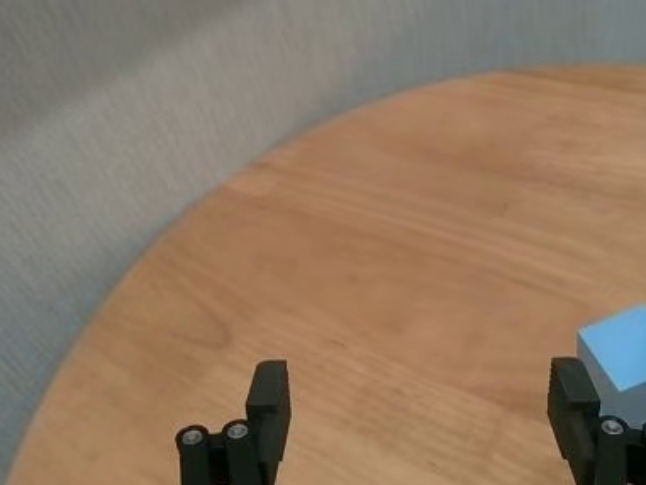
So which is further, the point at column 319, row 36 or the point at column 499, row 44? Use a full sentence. Seen from the camera, of the point at column 319, row 36 and the point at column 499, row 44 the further one is the point at column 499, row 44.
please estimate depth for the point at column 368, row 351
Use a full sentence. The point at column 368, row 351 has a depth from the camera of 382 mm.
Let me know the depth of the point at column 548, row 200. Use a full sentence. The estimated depth of the point at column 548, row 200 from the camera is 421 mm.
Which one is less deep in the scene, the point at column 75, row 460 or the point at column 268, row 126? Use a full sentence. Of the point at column 75, row 460 and the point at column 268, row 126, the lower depth value goes to the point at column 75, row 460.
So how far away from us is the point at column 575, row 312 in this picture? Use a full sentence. The camera sees the point at column 575, row 312 at a depth of 362 mm.
